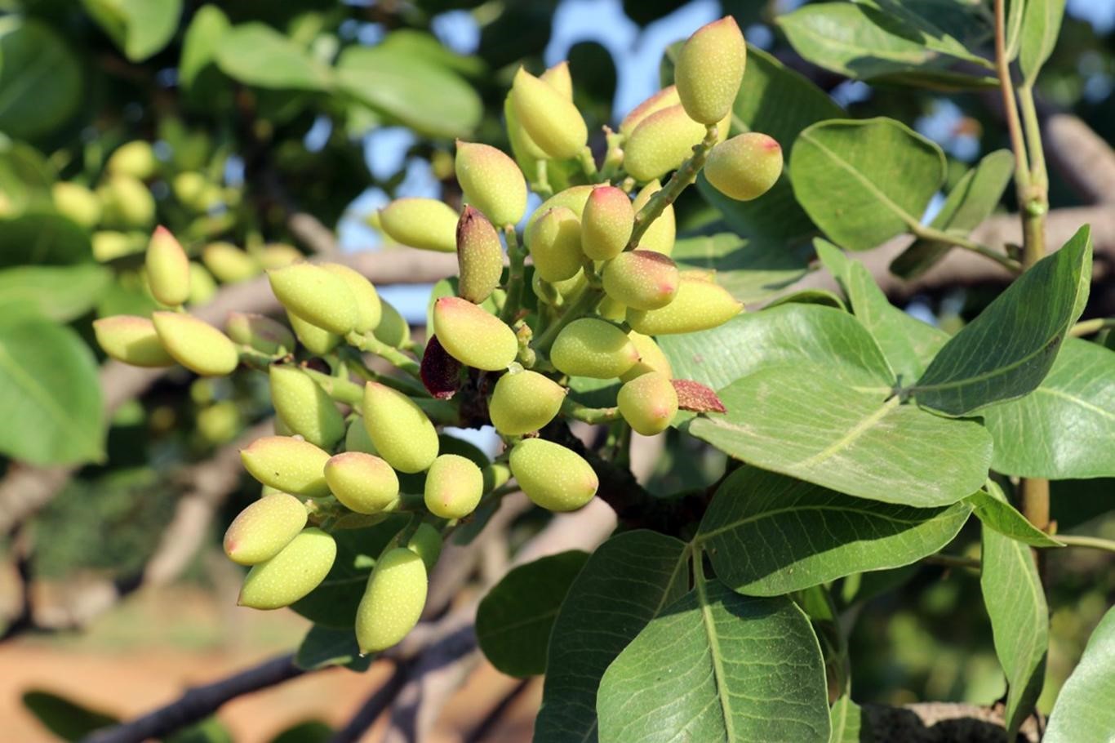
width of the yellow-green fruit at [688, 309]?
1 cm

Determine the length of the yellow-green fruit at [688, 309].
2 cm

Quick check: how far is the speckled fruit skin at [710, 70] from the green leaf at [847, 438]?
8 cm

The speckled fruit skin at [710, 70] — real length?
2 cm

